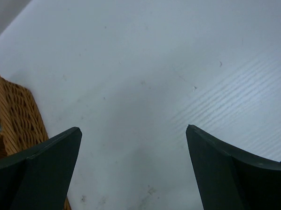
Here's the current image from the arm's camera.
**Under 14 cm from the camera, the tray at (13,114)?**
No

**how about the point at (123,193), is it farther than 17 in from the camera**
No

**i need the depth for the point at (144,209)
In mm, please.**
203

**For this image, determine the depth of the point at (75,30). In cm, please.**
31.9

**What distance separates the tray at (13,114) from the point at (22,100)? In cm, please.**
3.9

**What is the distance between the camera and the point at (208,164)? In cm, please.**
10.1

